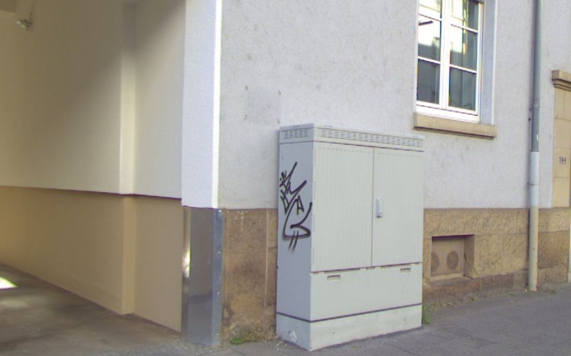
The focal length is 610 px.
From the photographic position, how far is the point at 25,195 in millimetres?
9487

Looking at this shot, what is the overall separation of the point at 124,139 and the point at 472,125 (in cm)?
389

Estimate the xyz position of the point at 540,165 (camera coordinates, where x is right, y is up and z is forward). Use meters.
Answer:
(3.49, 0.17, 8.02)

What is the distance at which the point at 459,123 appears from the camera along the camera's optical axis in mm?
6980

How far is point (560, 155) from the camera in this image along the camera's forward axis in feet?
27.7

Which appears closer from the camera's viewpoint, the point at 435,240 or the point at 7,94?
the point at 435,240

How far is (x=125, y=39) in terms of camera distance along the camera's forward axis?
6505 mm

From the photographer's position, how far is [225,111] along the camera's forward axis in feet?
17.3

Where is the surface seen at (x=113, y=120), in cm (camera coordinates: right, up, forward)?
(-173, 56, 661)

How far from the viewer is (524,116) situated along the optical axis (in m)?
7.88

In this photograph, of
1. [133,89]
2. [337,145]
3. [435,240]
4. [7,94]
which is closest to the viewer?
[337,145]

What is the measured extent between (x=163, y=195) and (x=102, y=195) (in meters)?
1.23

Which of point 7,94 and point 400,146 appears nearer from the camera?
point 400,146

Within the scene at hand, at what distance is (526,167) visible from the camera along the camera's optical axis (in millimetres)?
7944

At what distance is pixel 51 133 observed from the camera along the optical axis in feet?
27.3

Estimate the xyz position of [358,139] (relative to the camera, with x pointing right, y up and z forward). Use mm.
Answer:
(664, 325, 5419)

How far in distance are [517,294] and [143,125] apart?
15.9 ft

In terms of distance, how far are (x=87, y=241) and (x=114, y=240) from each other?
81cm

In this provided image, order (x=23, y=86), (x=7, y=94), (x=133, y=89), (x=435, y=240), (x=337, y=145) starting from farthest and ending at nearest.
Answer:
(x=7, y=94), (x=23, y=86), (x=435, y=240), (x=133, y=89), (x=337, y=145)

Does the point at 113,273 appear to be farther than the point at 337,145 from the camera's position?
Yes

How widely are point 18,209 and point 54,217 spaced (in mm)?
1666

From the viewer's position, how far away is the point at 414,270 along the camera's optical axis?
5.79 meters

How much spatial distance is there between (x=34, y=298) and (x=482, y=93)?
579cm
